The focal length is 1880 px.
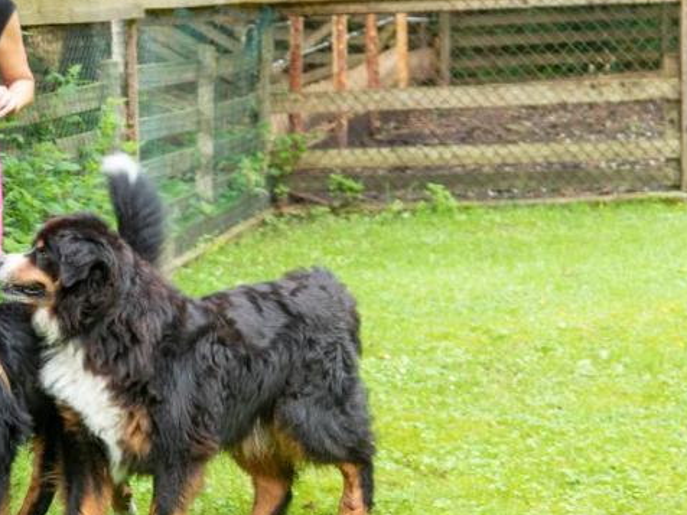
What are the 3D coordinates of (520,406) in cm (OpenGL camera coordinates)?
(81, -68, -862)

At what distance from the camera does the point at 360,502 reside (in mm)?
6619

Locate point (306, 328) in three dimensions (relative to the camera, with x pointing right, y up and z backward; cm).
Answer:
(-13, -25, -658)

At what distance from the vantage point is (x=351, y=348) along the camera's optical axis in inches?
263

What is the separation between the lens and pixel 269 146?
52.8ft

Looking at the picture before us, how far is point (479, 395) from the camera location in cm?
884

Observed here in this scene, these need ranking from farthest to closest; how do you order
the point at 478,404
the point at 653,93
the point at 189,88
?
the point at 653,93 > the point at 189,88 > the point at 478,404

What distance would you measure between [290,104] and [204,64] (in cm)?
268

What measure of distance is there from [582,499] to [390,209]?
359 inches

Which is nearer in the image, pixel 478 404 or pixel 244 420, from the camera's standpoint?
pixel 244 420

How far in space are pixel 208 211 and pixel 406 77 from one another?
5.95m

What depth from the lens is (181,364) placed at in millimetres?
6169

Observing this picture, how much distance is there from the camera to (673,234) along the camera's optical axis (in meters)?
14.2

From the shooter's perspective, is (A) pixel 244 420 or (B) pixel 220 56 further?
(B) pixel 220 56

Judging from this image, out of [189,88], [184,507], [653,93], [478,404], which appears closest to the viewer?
[184,507]

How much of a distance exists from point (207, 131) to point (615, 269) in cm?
317

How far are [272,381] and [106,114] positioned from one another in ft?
15.7

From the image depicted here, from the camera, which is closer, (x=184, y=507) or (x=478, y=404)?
(x=184, y=507)

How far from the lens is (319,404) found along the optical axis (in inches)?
257

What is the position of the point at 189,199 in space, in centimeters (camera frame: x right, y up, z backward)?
(-106, 40, -1306)

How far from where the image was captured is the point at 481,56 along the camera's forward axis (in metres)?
17.3

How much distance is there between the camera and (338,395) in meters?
6.57

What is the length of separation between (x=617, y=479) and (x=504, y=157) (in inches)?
373
